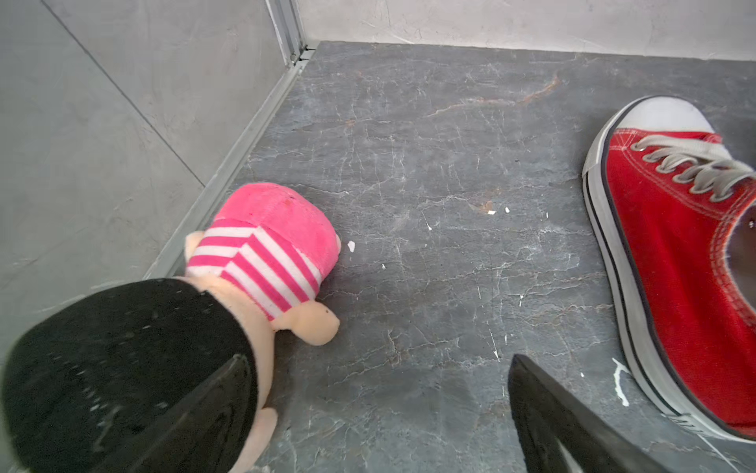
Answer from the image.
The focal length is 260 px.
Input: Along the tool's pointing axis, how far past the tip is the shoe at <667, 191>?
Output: about 10.9 centimeters
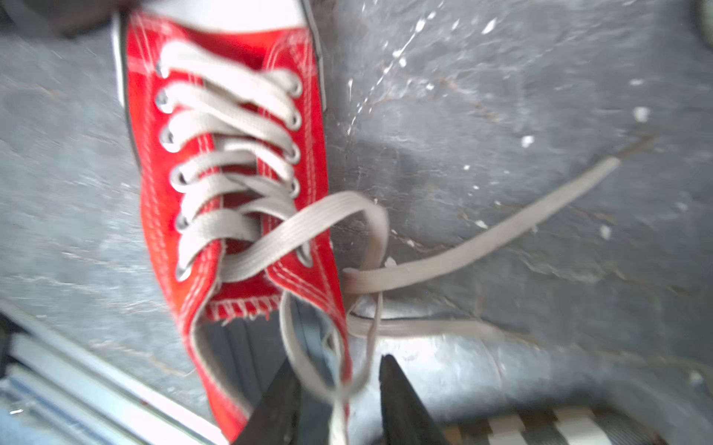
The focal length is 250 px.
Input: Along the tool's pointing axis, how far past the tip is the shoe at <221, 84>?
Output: about 5.4 centimeters
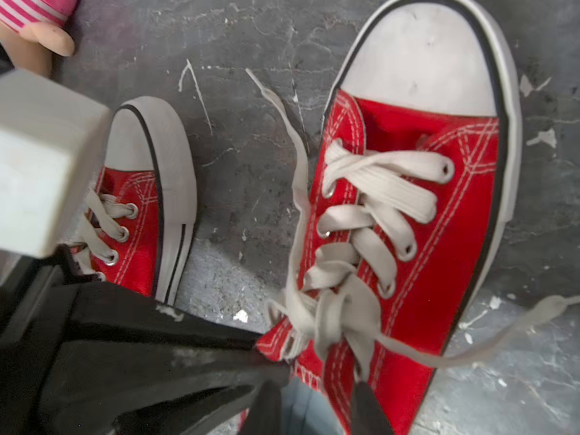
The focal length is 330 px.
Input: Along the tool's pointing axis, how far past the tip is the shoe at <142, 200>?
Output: about 13.7 centimeters
